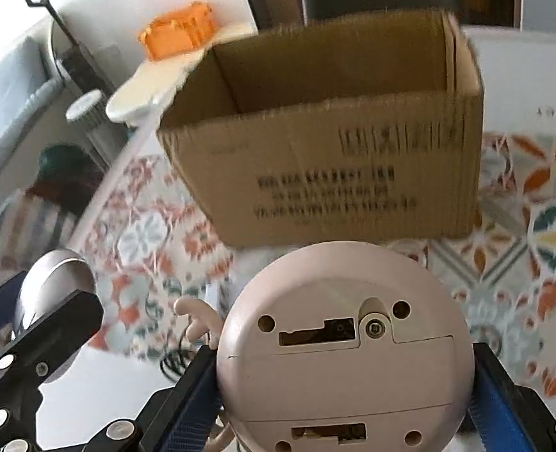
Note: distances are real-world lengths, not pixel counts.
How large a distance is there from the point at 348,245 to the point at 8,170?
6.447ft

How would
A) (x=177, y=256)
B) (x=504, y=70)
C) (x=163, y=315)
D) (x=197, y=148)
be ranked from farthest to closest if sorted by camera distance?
1. (x=504, y=70)
2. (x=177, y=256)
3. (x=163, y=315)
4. (x=197, y=148)

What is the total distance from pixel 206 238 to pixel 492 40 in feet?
1.742

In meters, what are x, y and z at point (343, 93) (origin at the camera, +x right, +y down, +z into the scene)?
(0.063, -0.133, 0.379)

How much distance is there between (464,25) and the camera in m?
0.797

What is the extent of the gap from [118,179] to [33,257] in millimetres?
186

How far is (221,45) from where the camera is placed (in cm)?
35.7

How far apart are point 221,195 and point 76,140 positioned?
2004 millimetres

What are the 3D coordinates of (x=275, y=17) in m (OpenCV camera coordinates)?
(-0.035, -0.738, 1.269)

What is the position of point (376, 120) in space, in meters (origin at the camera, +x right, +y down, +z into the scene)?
(0.059, -0.066, 0.232)

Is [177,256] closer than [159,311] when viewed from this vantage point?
No

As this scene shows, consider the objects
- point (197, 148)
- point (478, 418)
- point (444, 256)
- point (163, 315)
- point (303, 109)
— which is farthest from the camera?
point (163, 315)

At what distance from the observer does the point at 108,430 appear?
0.074m

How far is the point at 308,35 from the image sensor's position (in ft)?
1.103

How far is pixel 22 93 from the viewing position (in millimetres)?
1759

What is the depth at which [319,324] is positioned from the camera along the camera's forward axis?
3.70 inches

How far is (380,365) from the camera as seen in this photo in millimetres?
90

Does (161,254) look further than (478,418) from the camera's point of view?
Yes

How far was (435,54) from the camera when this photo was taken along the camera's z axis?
12.78 inches

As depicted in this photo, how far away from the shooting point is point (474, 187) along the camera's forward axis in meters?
0.264

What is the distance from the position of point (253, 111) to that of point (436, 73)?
0.628 ft

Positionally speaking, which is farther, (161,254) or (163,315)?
(161,254)

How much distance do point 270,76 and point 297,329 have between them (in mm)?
330
